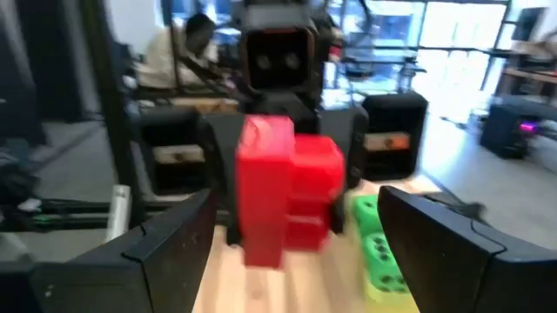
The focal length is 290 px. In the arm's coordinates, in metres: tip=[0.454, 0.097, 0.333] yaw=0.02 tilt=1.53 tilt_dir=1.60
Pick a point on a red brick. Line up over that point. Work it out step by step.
Red brick: at (287, 191)
Going straight down, the gripper lands at: (304, 203)
Gap right in the picture ≈ -0.006 m
Gap up in the picture ≈ -0.003 m
Picture right, in the arm's axes = (cos(yaw), sin(yaw)) = (cos(0.02), sin(0.02)) = (1.000, 0.020)
Picture up, in the arm's axes = (-sin(yaw), cos(yaw)) = (-0.020, 1.000)
Move = gap right × picture right + gap up × picture up = -0.006 × (1.000, 0.020) + (-0.003) × (-0.020, 1.000) = (-0.006, -0.003) m
Goal = tip + move = (0.454, 0.097) + (-0.006, -0.003) = (0.448, 0.094) m
Length of the move = √((-0.006)² + (-0.003)²) = 0.007 m
Lined up to begin with (within 0.02 m)? 0.007 < 0.02, so yes
